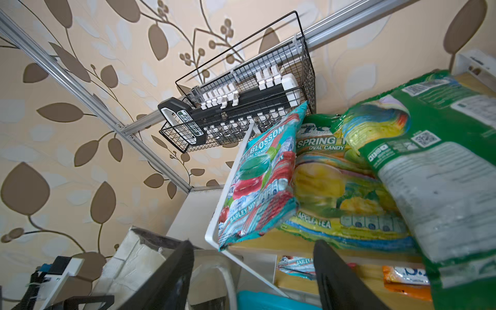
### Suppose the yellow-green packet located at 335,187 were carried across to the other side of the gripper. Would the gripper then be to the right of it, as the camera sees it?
yes

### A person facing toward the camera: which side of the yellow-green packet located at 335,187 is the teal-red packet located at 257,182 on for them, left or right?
right

